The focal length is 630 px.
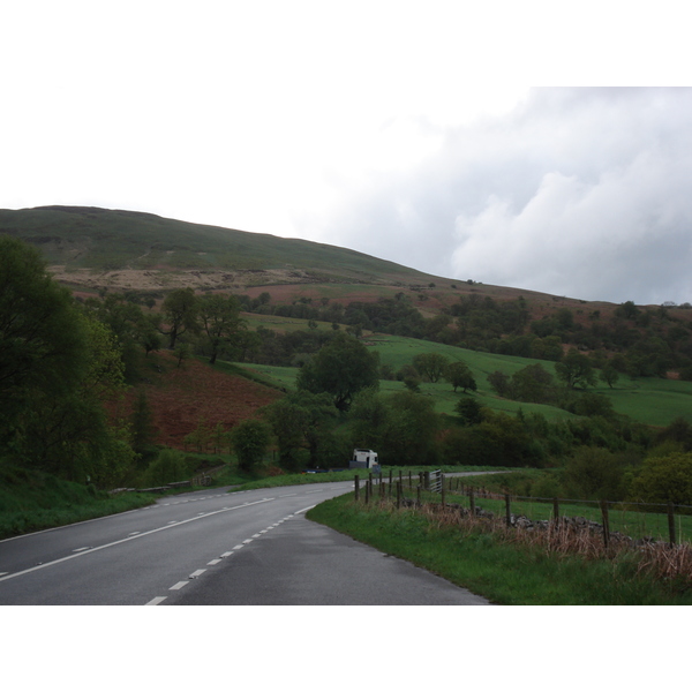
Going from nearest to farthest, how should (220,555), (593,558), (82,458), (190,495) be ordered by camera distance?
(593,558) < (220,555) < (82,458) < (190,495)

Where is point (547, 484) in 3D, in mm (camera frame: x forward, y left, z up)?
(51000, -16246, -11218)

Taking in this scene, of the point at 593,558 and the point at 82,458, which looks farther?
the point at 82,458

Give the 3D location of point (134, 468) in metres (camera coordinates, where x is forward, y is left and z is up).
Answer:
(58.22, 19.50, -11.32)

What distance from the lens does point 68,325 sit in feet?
77.8

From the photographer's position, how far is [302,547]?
15.3 meters

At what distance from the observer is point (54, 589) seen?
31.2 ft

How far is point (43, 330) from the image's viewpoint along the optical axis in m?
23.1

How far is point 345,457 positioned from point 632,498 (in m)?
35.2

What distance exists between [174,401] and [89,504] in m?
49.5

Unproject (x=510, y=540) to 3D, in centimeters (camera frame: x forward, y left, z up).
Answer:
(1224, -318, -377)

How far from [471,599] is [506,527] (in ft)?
14.3

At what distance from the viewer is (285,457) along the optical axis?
233 feet

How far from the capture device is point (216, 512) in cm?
2842

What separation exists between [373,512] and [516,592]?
12.0 meters

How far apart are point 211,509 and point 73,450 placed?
1094 cm

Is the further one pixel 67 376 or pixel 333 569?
pixel 67 376

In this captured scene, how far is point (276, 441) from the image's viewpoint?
70.6 meters

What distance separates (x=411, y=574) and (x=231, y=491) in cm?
3849

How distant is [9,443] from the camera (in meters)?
27.9

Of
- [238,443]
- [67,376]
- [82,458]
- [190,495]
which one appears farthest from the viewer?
[238,443]

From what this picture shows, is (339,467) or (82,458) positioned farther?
(339,467)

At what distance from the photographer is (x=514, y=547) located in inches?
456
